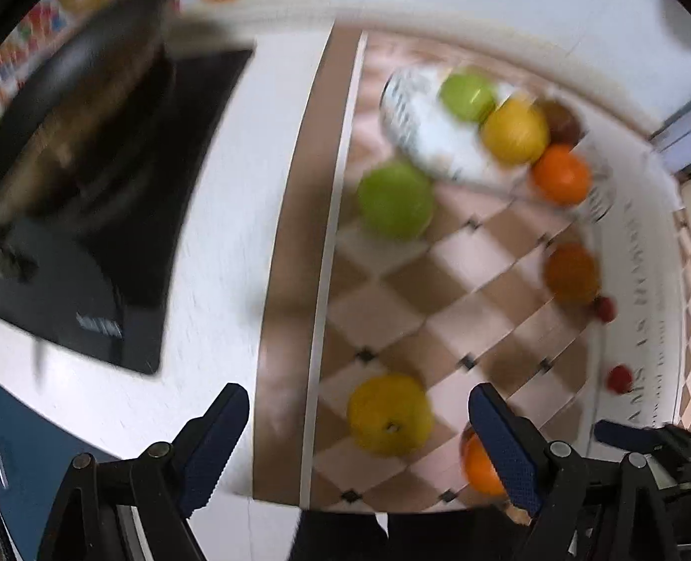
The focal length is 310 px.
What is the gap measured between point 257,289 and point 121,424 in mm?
190

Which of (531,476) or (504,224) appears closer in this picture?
(531,476)

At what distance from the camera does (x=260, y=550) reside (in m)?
0.810

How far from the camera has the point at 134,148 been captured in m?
0.206

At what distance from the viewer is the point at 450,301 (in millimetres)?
233

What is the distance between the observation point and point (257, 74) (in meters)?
0.290

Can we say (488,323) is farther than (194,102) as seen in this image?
No

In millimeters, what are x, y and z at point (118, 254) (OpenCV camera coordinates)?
(-218, -28, 234)

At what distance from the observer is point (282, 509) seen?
33.58 inches

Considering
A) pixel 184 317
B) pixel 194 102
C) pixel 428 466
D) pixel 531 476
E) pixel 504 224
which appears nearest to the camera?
pixel 531 476

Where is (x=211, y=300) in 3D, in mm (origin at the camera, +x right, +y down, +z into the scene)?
(-109, 15, 231)

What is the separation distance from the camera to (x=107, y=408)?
0.207m

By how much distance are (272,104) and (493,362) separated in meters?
0.326

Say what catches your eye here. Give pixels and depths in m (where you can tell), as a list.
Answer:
- green fruit [395,200]: 0.198 m
- patterned plate [420,127]: 0.260 m
- yellow fruit [389,420]: 0.172 m
- black pan [81,107]
- black stove [106,241]: 0.236 m

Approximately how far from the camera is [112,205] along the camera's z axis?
24.3 cm

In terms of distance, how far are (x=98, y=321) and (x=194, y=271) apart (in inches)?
4.68

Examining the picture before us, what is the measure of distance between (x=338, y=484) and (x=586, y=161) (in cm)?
42.1

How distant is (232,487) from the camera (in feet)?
0.646
